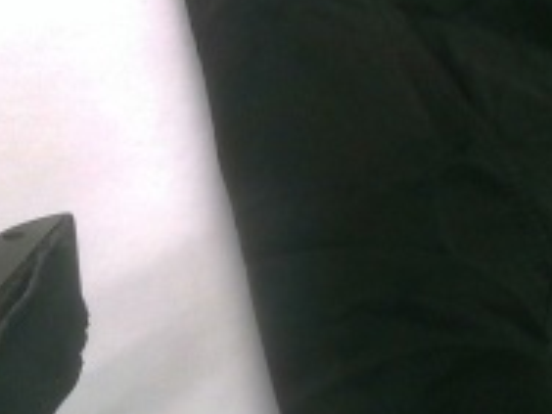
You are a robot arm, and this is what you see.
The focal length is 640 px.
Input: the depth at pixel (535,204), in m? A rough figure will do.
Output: I'd estimate 0.18 meters.
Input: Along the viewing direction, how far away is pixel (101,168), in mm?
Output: The depth is 161 millimeters.
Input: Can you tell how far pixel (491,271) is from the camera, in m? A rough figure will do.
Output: Around 0.16 meters.
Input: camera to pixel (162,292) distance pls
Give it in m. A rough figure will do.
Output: Its depth is about 0.15 meters.
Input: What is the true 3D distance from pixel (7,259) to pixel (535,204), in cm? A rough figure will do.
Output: 14 centimeters or so.
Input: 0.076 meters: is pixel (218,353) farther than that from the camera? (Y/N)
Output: Y
